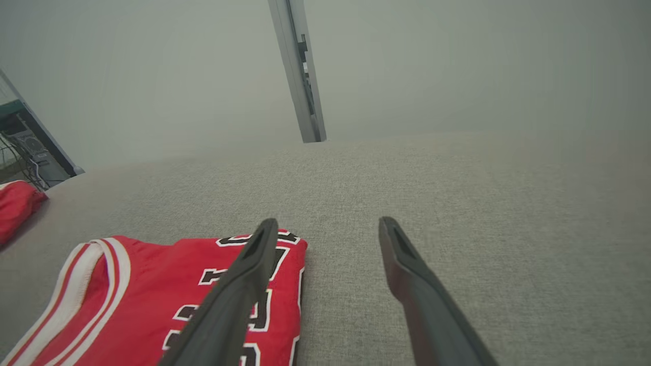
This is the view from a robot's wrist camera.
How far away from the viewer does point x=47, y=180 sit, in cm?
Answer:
120.1 centimetres
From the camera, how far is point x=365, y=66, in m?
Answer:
0.579 metres
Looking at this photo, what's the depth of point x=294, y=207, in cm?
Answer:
25.3 centimetres
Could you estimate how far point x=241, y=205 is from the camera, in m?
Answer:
0.275 metres
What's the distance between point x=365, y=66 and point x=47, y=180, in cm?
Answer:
162.9 centimetres
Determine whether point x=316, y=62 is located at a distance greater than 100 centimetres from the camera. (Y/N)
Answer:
N
